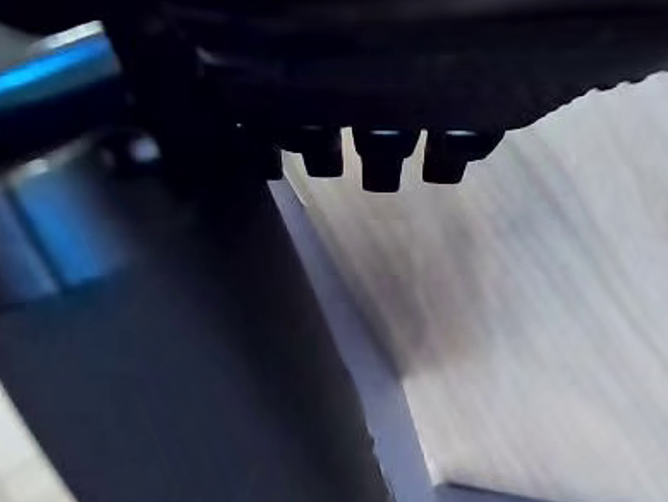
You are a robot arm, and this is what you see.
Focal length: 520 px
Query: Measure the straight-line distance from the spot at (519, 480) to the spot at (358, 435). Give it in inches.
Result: Approximately 11.6 inches.
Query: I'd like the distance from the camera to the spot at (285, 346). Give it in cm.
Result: Approximately 6.1 centimetres.
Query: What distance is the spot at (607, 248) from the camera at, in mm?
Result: Approximately 189 millimetres.
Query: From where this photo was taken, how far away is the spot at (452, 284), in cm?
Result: Approximately 28.8 centimetres.
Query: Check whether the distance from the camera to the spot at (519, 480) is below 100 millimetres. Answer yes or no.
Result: No.
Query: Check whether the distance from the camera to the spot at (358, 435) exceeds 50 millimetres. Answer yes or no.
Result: Yes.
